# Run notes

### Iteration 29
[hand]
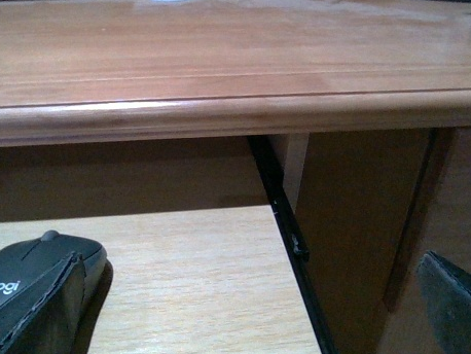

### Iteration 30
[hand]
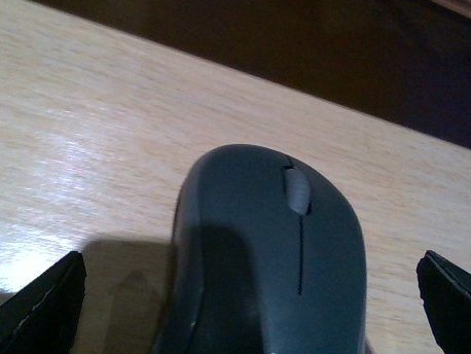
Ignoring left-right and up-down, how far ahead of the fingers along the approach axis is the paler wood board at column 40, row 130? 4.1 centimeters
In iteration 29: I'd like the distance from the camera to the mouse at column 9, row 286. 17.4 centimeters
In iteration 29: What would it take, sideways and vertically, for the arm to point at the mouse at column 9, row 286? 9.6 centimeters left, 5.9 centimeters down
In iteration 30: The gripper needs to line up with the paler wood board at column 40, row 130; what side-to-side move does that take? 6.2 centimeters left
